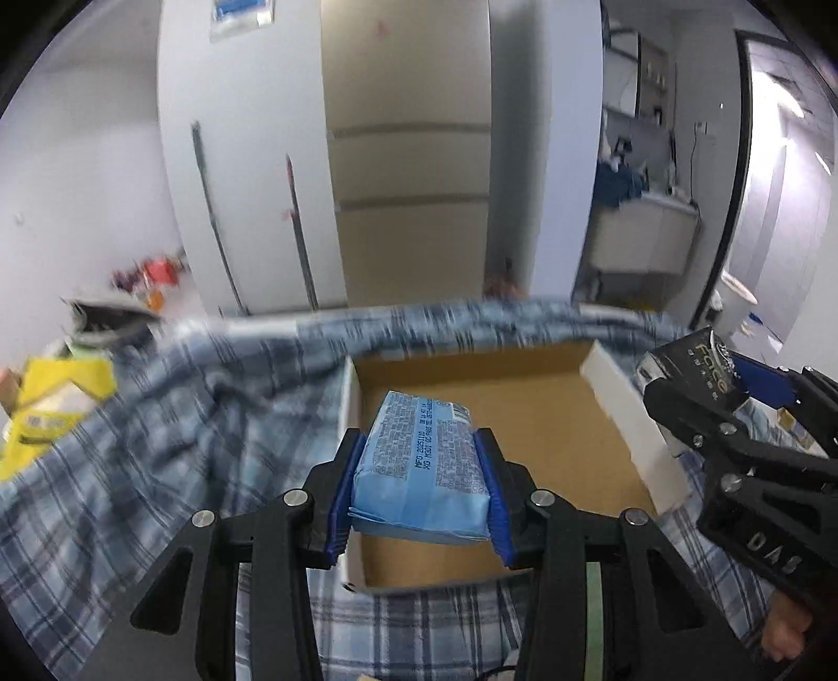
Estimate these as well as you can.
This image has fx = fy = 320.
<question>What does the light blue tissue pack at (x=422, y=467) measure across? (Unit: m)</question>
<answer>0.038 m</answer>
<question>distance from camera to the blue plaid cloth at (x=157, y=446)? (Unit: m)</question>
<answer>0.200 m</answer>
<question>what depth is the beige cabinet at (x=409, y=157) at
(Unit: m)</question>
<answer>0.871 m</answer>
